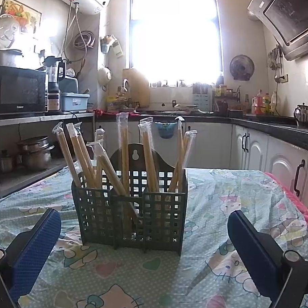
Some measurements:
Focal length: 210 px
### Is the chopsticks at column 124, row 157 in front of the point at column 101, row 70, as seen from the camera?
yes

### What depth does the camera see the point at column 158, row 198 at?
I'd estimate 0.29 m.

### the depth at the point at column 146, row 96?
I'd say 2.27 m.

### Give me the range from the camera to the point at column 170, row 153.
Roughly 1.82 m.

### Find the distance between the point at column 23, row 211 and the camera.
Somewhere near 0.39 m.

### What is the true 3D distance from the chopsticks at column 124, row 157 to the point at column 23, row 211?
Best guess: 0.28 m.

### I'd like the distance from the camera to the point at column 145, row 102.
Around 2.28 m.

